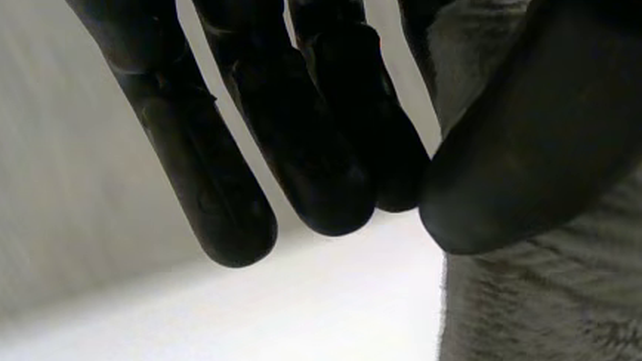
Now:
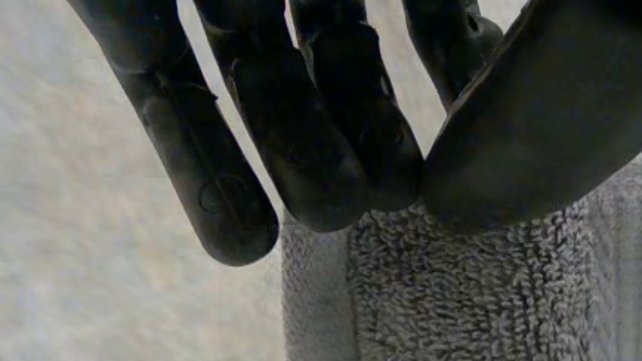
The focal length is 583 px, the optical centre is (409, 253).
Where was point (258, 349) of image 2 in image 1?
[93, 271]
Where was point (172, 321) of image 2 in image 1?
out of view
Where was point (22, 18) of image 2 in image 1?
out of view
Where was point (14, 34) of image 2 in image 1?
out of view
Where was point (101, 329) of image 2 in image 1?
out of view
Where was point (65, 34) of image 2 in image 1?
out of view
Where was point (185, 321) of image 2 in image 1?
out of view
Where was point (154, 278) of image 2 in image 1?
out of view
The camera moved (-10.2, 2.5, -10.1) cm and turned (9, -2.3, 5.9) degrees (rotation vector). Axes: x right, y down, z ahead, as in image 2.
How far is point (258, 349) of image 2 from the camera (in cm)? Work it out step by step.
Match in image 1: (93, 271)
Lens distortion: small
Corrected for the turn = (93, 271) rotated by (-9, 2.3, -5.9) degrees = (124, 394)
Parallax in x = 124 − 258 = -134 px
Pixels from centre = 124 − 409 = -285 px
Depth = (focal length × move right − pixels from centre × move ahead) / parallax = (583 × (-10.2) − (-285) × (-10.1)) / (-134) = (-5946.6 − 2878.5) / (-134) = -8825.1 / (-134) = 65.9 cm
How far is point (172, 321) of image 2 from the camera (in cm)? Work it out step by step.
Match in image 1: out of view, so can't triangulate
Depth by eye ≈ 61.2 cm
